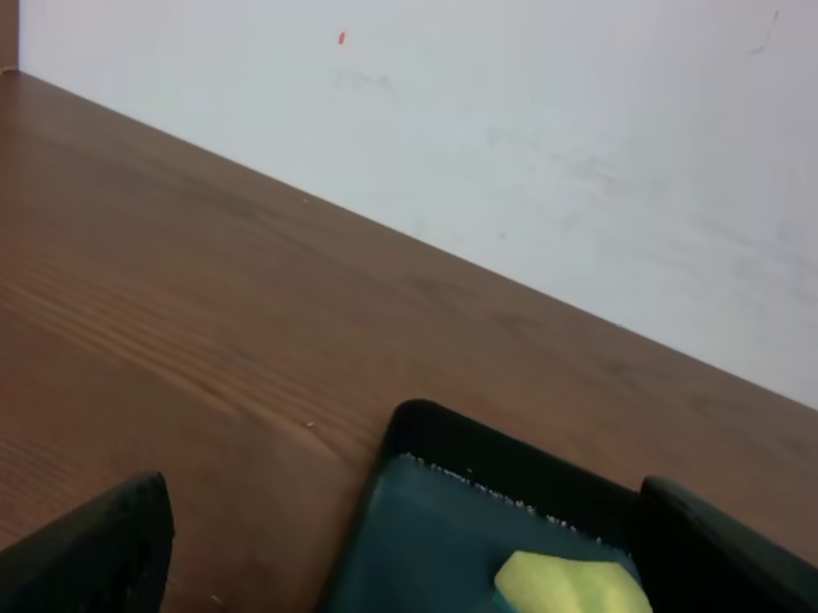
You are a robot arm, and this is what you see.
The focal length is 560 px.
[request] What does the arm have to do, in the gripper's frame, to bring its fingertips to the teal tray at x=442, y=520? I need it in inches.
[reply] Right: 0.9 inches; down: 6.6 inches; forward: 5.9 inches.
